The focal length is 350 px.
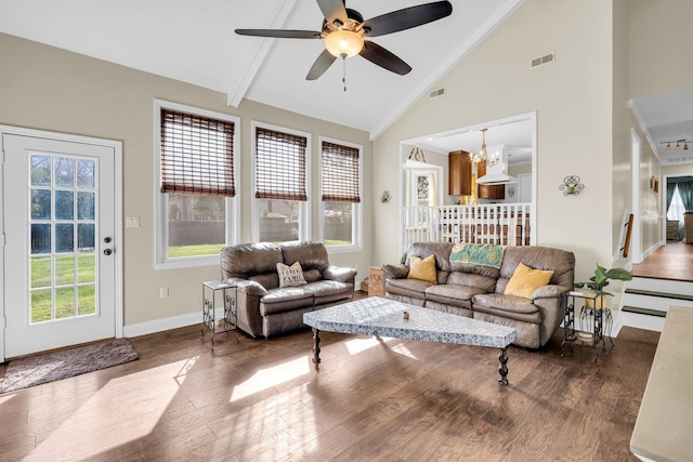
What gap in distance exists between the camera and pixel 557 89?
4293 mm

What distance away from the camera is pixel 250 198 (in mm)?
4961

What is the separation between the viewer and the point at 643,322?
165 inches

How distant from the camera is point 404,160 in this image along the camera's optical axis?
20.5 feet

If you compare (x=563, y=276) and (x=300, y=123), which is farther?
(x=300, y=123)

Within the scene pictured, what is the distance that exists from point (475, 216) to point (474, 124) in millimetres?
1330

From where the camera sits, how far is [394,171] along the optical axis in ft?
20.7

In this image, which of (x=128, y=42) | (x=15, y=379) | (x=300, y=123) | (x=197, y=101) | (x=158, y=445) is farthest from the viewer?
(x=300, y=123)

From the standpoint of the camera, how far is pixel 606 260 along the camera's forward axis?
4.01 metres

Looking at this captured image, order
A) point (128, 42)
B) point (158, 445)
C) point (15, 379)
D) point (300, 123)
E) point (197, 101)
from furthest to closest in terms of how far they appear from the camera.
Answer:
1. point (300, 123)
2. point (197, 101)
3. point (128, 42)
4. point (15, 379)
5. point (158, 445)

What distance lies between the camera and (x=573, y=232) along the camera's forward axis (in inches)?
167

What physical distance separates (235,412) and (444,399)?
4.88 feet

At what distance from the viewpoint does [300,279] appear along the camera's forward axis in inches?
180

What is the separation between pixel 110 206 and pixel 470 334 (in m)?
3.84

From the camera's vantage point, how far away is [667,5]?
459 cm

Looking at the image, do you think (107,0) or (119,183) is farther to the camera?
(119,183)

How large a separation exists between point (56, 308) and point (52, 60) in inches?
97.4

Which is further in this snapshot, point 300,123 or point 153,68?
point 300,123

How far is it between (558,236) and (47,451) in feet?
16.6

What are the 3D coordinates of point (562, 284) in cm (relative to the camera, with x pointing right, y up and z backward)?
(237, -58, -386)

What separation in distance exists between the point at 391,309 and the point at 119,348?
9.07 ft

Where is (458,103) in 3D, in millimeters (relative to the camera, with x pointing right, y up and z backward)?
(1678, 1913, -5277)

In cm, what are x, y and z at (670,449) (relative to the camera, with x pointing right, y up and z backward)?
(59, -40, -64)
